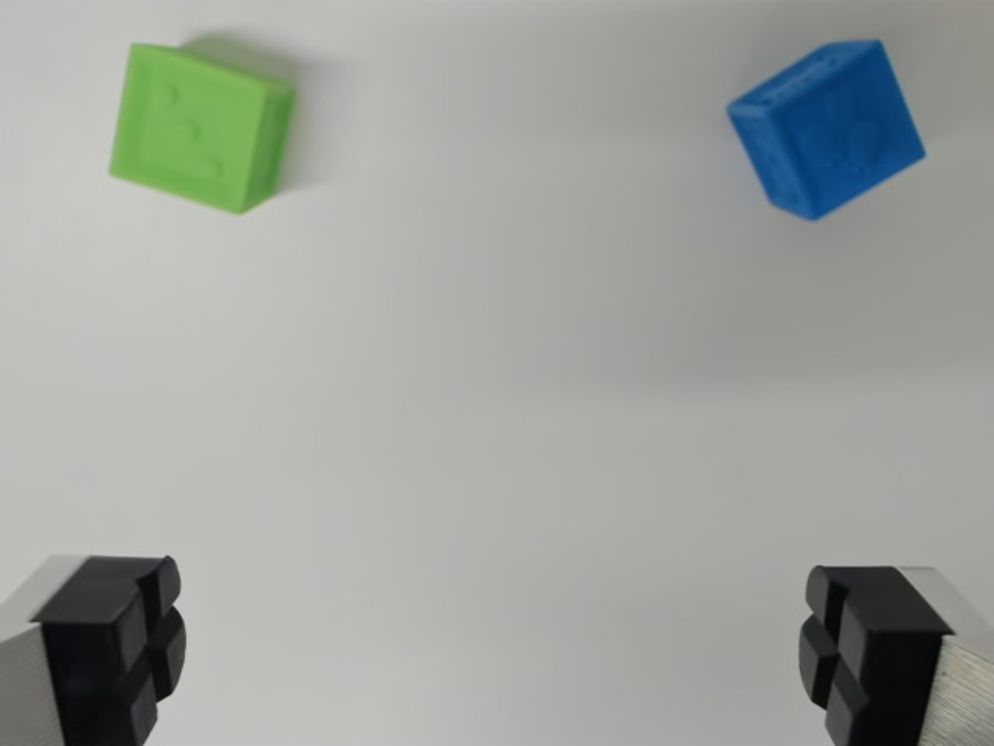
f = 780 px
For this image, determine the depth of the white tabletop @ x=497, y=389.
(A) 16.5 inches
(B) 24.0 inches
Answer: (A)
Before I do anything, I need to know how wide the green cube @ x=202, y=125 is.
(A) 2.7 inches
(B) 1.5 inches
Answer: (A)
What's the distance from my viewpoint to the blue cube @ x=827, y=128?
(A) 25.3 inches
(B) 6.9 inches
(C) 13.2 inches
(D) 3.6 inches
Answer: (C)
